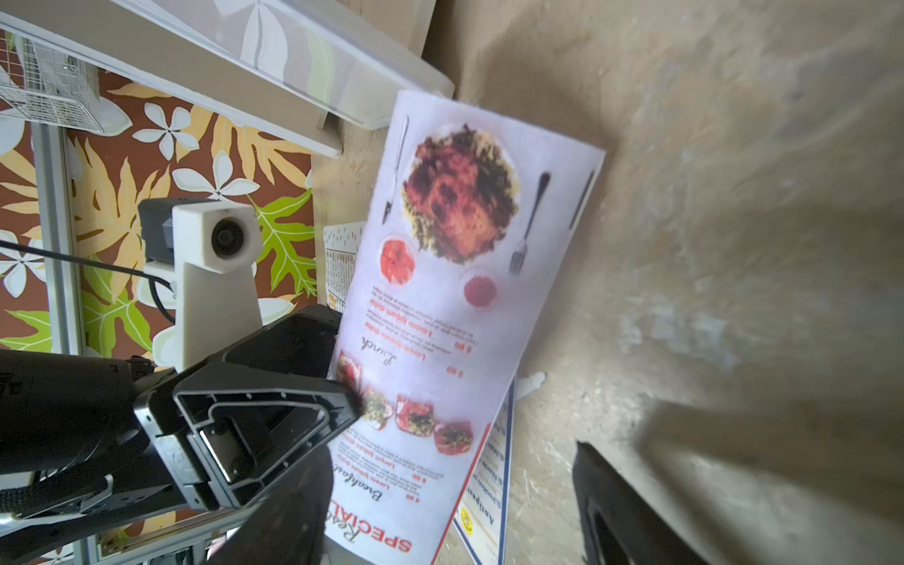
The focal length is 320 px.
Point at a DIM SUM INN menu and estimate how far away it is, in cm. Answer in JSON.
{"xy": [485, 183], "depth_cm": 10.6}
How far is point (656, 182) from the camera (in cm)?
8.9
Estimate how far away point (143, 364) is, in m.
0.206
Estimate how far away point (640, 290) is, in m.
0.094
